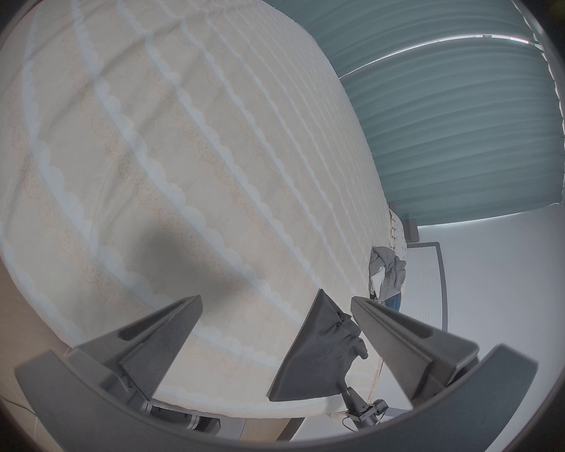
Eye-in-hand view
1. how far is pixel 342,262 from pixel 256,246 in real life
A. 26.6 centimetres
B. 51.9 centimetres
A
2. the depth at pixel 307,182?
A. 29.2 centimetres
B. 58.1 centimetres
A
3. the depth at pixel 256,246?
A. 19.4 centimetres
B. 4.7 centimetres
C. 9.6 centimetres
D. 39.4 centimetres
A
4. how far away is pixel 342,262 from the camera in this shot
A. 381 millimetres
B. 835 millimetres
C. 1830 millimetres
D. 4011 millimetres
A
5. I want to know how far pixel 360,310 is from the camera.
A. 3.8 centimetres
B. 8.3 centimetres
B
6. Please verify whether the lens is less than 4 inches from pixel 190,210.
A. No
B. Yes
A
